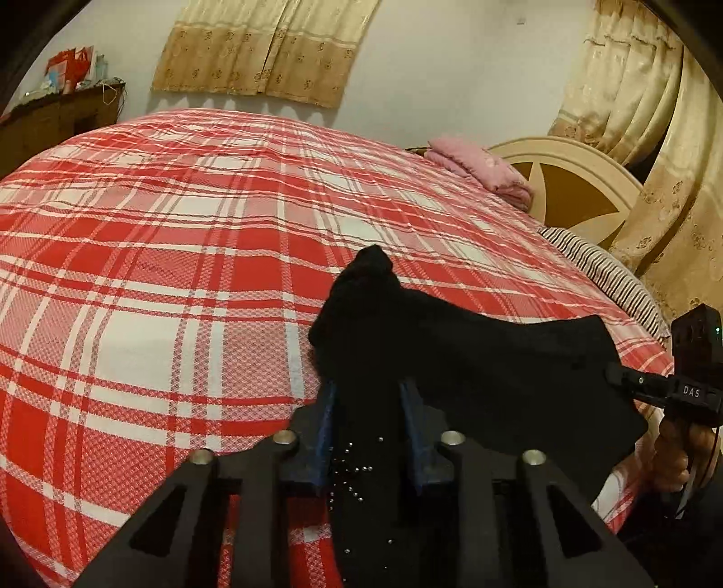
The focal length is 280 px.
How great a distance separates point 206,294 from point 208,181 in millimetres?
191

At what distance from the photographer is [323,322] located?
129 millimetres

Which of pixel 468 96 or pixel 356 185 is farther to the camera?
pixel 468 96

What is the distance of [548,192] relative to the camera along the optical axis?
1.139m

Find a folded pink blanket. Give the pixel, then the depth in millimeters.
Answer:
[479, 170], 1088 millimeters

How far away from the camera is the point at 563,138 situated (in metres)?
0.981

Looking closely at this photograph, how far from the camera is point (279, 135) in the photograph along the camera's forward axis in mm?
592

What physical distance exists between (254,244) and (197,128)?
57.2 cm

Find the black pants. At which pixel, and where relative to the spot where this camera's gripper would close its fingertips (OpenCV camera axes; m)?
(475, 362), offset (0.059, -0.008, 0.007)

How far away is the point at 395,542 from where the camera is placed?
0.244ft

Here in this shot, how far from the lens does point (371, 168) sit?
54.1 cm

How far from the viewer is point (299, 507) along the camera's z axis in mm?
89

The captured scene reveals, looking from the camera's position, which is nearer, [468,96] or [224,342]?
[224,342]

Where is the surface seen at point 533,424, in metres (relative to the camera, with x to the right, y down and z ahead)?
(0.097, 0.064, 0.128)

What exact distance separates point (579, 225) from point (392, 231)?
4.096 ft

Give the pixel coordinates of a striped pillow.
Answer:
(606, 276)

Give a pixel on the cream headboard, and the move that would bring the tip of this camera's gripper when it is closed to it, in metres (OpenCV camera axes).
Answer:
(574, 181), offset (1.047, -0.686, 0.845)

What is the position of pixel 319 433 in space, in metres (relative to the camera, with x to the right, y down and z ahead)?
(-0.014, 0.038, 0.081)

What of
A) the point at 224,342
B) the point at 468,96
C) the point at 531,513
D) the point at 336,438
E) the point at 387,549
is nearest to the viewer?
the point at 531,513

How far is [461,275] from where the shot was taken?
275mm

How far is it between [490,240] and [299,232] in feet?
1.161
